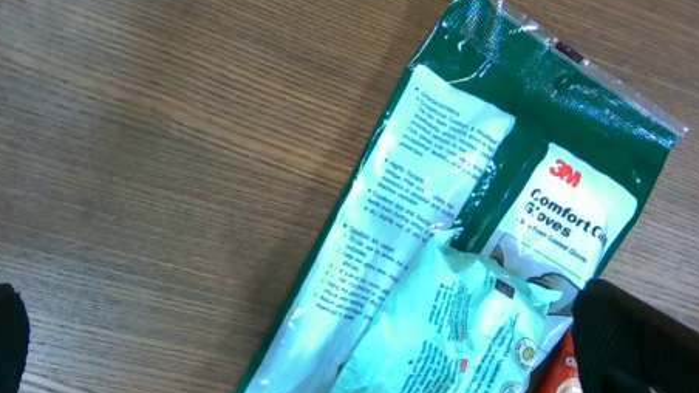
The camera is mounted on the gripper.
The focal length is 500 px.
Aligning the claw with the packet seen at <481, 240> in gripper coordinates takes 7.9 cm to the right and 7.3 cm down.
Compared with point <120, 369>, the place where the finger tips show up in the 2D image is higher.
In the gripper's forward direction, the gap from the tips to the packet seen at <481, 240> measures 11.5 cm.
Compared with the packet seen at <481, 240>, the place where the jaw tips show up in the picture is lower.
